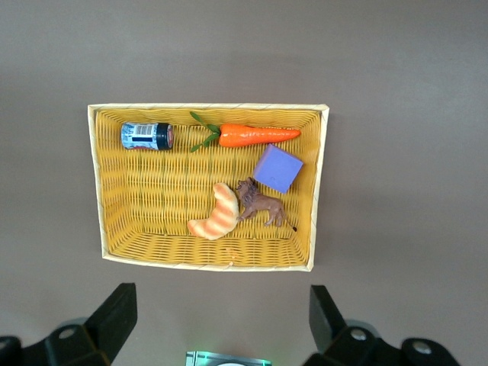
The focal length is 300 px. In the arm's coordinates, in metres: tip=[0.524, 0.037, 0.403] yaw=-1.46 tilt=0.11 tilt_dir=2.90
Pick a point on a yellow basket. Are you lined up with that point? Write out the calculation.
Yellow basket: pixel (98, 184)
Going straight down, the gripper lands at: (246, 169)
Offset right in the picture: about -0.254 m
Offset up in the picture: about -0.013 m
Picture right, in the arm's axes = (cos(yaw), sin(yaw)) = (cos(-1.46), sin(-1.46)) = (0.111, -0.994)
Picture up, in the arm's axes = (-sin(yaw), cos(yaw)) = (0.994, 0.111)
Move = offset right * picture right + offset up * picture up = -0.254 * (0.111, -0.994) + (-0.013) * (0.994, 0.111) = (-0.041, 0.251) m
New position = tip + move = (0.524, 0.037) + (-0.041, 0.251) = (0.483, 0.288) m
Distance to move = sqrt((-0.041)^2 + 0.251^2) = 0.254 m
Lined up (within 0.02 m)? 0.254 >= 0.02, so no
